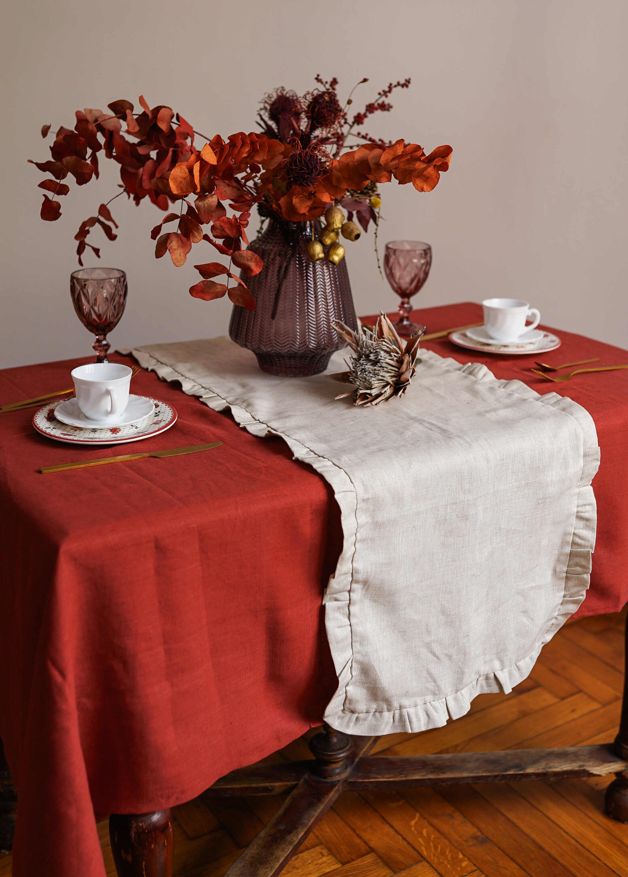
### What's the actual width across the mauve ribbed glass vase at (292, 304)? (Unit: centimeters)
22.6 cm

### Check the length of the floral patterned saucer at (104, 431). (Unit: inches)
7.3 in

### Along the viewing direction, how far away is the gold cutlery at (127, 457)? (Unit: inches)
61.1 in

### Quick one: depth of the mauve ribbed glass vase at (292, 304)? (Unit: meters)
1.782 m

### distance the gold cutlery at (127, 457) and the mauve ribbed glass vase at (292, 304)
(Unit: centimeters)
38.4 cm

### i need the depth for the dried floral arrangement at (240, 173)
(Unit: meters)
1.681 m

